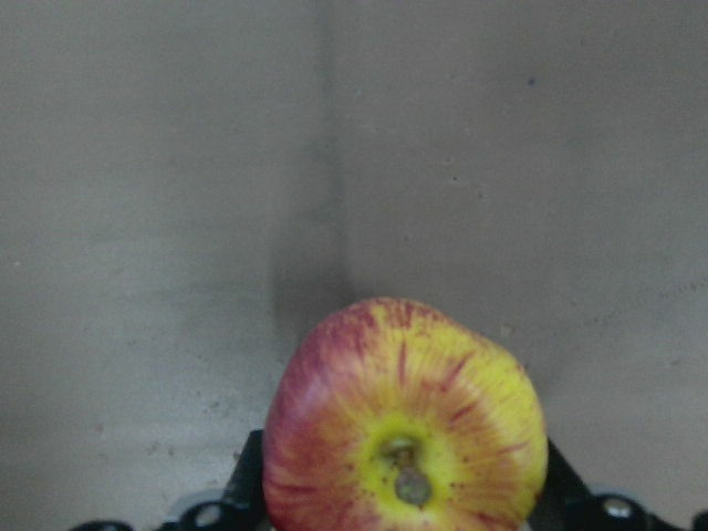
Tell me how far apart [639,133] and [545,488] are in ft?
0.367

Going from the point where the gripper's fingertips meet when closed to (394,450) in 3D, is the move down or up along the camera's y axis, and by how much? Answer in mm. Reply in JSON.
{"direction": "up", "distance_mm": 19}

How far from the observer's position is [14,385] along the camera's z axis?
17.3 cm

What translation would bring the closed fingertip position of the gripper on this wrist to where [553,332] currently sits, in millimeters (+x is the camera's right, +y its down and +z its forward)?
(53, -36, 8)

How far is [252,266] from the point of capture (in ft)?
0.547

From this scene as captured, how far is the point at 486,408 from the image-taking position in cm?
10.8

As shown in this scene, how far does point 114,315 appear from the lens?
0.556ft

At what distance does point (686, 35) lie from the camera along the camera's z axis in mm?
157

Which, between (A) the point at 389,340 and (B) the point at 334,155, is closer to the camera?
(A) the point at 389,340

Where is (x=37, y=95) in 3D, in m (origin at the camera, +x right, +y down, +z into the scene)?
(-0.100, -0.054, 0.161)

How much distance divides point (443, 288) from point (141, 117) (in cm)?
11.0

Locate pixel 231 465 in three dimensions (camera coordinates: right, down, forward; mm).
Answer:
(-42, 67, 175)

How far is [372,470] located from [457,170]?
96 mm

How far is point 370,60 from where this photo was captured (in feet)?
0.521

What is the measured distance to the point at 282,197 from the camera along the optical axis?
0.539ft

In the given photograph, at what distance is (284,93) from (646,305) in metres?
0.135

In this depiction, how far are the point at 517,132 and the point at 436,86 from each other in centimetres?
2.9

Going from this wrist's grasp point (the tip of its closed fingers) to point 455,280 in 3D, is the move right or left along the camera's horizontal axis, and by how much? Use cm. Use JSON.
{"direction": "right", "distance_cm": 2.0}

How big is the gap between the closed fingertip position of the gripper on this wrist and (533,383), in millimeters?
52

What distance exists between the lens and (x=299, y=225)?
0.165 meters

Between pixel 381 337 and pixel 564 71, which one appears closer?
pixel 381 337

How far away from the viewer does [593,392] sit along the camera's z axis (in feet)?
0.560

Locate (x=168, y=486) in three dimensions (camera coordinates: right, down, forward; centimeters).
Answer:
(-6.4, 7.5, 17.6)

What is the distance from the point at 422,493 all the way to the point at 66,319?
0.129 meters

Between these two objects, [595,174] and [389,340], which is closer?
[389,340]
